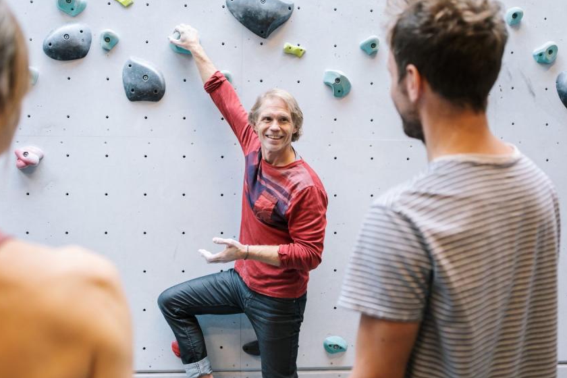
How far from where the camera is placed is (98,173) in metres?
2.31

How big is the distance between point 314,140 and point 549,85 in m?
1.06

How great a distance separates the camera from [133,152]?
2312 millimetres

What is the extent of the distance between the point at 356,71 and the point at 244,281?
0.97 meters

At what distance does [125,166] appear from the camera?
231 cm

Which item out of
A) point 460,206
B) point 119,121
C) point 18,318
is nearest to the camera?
point 18,318

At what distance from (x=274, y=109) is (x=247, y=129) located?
182mm

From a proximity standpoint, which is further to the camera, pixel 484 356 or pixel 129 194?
pixel 129 194

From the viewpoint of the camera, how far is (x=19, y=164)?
223 cm

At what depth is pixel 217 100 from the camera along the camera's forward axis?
2.22 meters

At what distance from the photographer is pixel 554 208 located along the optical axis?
3.13 ft

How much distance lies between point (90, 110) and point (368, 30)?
3.84ft

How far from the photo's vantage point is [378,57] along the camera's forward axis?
7.83 ft

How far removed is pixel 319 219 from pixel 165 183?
2.31ft

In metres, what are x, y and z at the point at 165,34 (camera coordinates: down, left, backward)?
(-0.61, 0.47, -2.29)

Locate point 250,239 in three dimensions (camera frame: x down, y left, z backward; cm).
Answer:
(19, 12, -214)

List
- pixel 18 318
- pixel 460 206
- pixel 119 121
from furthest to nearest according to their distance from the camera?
pixel 119 121 > pixel 460 206 > pixel 18 318

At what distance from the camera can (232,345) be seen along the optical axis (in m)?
2.41

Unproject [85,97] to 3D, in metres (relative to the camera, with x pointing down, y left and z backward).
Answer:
(-0.36, 0.79, -2.29)

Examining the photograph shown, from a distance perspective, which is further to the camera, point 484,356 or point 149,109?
point 149,109

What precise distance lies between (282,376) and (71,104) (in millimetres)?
1333

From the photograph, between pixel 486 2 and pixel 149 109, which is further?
pixel 149 109

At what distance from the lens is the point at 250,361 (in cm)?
242
